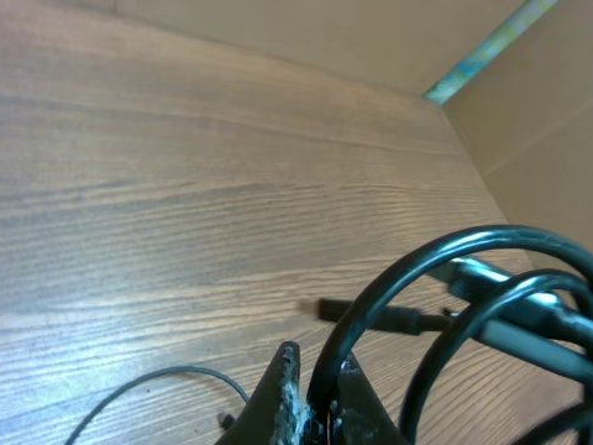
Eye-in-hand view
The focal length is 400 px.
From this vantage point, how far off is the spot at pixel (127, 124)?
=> 45.2 cm
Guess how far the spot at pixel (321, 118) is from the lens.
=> 66.1 cm
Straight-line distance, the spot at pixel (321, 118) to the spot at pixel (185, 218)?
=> 32.6 cm
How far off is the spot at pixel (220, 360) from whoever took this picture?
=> 37.4 cm
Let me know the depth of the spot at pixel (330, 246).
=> 52.2 cm
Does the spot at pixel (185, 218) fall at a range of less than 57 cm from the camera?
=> Yes
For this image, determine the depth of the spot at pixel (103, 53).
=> 48.4 cm
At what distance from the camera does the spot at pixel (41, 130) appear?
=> 39.7 cm
